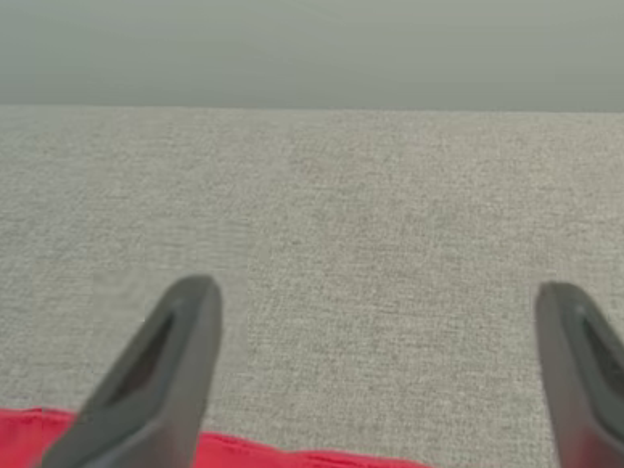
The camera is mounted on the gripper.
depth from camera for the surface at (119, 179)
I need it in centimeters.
The camera is 38.2 cm from the surface at (119, 179).

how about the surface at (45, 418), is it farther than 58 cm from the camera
no

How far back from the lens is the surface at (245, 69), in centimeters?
About 65.7 cm from the camera.

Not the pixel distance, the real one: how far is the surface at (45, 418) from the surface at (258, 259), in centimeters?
Close to 10.2 cm.

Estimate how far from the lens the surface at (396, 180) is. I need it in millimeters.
The camera is 363 mm from the surface at (396, 180).

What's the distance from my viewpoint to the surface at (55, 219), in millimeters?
The surface at (55, 219) sits about 358 mm away.

